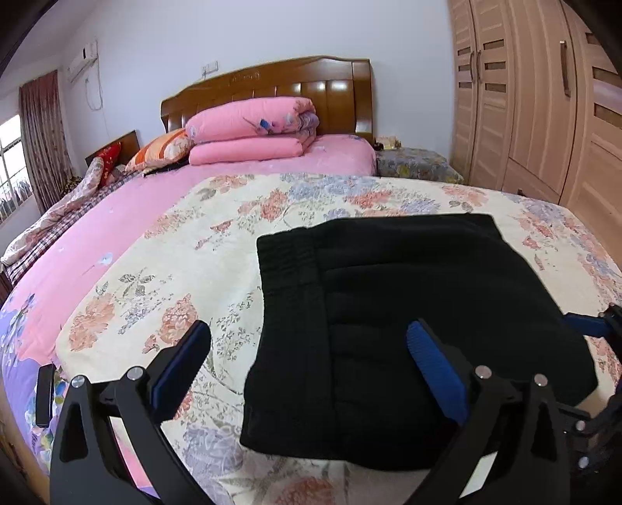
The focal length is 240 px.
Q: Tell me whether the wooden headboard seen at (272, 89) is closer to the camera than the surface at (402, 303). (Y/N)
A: N
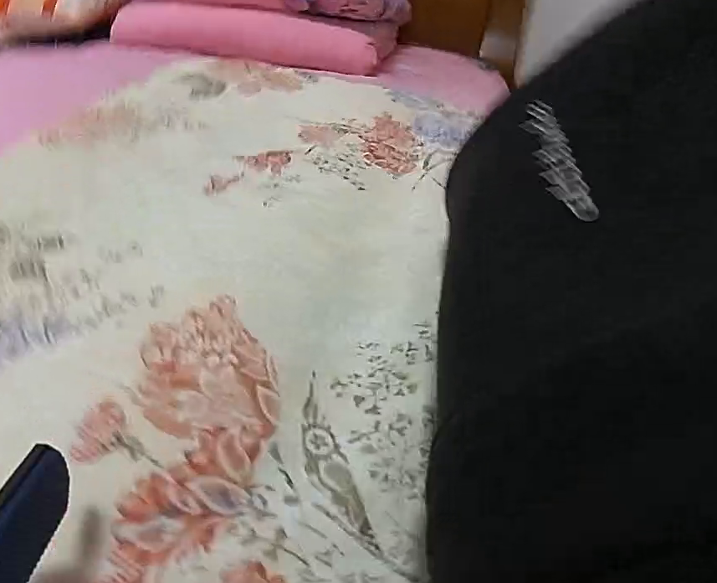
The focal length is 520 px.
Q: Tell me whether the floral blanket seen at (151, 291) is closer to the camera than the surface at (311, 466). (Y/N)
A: N
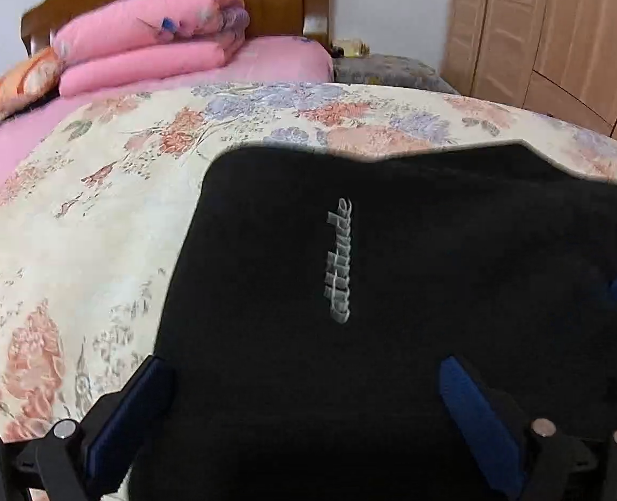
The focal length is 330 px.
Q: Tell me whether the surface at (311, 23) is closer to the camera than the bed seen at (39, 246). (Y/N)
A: N
